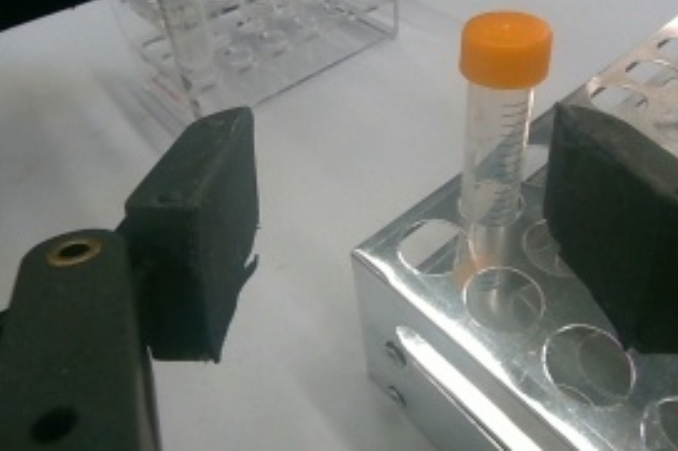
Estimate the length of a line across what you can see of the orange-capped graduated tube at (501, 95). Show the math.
Actual size ~ 5.8 cm
Edges: (491, 226), (509, 12)
Size in pixels = sqrt((509 - 491)**2 + (226 - 12)**2) = 215 px
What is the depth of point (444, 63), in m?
0.347
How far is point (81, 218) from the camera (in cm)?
26.6
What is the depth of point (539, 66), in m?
0.125
